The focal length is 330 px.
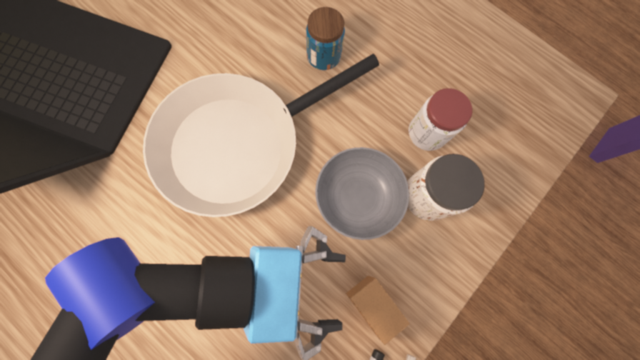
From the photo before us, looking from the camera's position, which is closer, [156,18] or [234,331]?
[234,331]

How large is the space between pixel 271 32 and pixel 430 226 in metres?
0.455

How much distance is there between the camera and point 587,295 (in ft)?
4.719

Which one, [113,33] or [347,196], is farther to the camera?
[113,33]

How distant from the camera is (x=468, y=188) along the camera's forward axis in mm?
451

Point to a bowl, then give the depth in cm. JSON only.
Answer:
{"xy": [362, 193], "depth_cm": 55.8}

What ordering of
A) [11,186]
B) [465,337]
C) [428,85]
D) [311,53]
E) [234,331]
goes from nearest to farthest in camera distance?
[11,186] < [234,331] < [311,53] < [428,85] < [465,337]

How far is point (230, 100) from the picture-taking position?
1.931 feet

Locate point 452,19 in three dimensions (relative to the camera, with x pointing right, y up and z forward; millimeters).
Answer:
(257, 311, 645)

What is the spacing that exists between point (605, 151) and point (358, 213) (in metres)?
1.553

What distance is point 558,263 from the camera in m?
1.466

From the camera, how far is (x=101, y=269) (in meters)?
0.255

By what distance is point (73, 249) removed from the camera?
0.527 meters

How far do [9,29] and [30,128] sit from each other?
214 millimetres

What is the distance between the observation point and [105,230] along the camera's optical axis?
53.5cm

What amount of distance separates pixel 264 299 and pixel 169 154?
36.6 cm

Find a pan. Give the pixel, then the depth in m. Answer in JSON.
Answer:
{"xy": [228, 140], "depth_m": 0.572}

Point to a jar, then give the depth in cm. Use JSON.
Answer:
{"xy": [325, 38], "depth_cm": 52.1}

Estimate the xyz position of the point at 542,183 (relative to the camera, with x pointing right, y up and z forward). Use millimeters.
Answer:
(385, -7, 575)

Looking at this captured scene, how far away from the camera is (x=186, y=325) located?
507 mm
